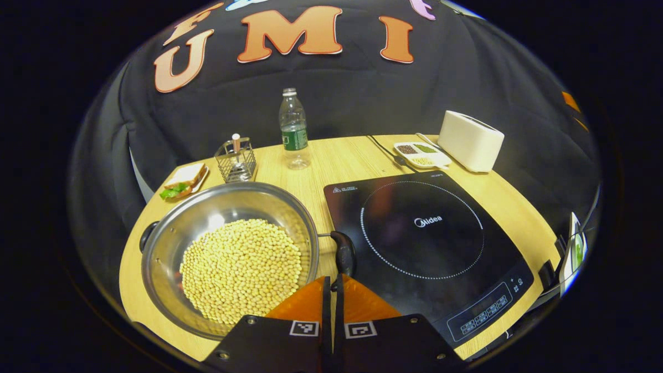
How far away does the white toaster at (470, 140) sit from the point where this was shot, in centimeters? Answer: about 37.5 cm
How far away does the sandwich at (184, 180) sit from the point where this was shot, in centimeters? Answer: about 35.3 cm
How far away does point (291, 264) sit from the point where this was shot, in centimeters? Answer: about 21.8 cm
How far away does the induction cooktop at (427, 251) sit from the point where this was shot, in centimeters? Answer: about 18.7 cm
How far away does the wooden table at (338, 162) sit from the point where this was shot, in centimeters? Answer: about 47.4 cm
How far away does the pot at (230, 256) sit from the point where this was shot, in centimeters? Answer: about 22.3 cm
